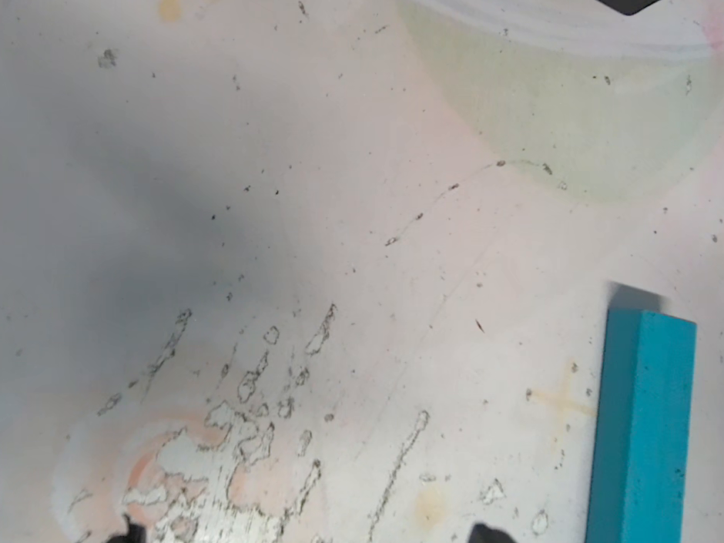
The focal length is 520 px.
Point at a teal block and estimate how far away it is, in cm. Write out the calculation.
Location: (638, 472)
Opposite edges: (594, 447), (687, 454)
Span in the image = √((687 - 594)² + (454 - 447)²) = 93 px
Actual span ≈ 3.2 cm
Depth = focal length × actual span / span in the image = 520 × 3.2 / 93 = 17.9 cm
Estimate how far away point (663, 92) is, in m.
0.214
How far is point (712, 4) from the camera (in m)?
0.227
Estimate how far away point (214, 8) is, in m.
0.154
